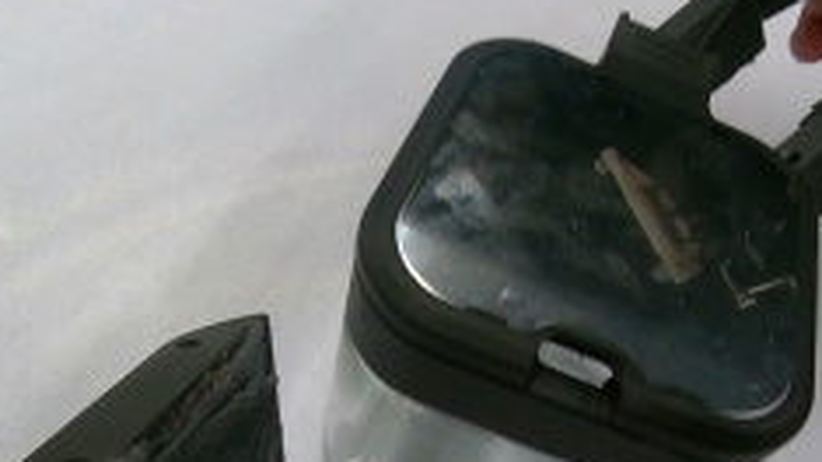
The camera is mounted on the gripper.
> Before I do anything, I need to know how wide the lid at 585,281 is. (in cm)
7.1 cm
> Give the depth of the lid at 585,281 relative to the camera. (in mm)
115 mm
